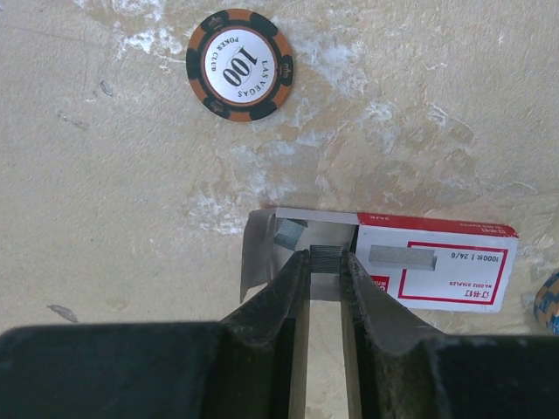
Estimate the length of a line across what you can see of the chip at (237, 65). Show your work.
Actual size ≈ 4.0 cm
Opposite edges: (186, 65), (293, 65)
Size in the image = 293 − 186 = 107 px
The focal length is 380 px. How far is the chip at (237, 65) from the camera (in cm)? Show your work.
Distance from the camera = focal length × actual size ÷ size in the image = 380 × 4.0 ÷ 107 = 14.2 cm
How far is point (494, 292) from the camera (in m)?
0.163
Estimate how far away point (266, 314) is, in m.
0.086
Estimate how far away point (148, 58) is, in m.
0.141
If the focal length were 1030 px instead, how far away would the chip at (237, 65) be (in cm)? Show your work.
Distance from the camera = focal length × actual size ÷ size in the image = 1030 × 4.0 ÷ 107 = 38.5 cm
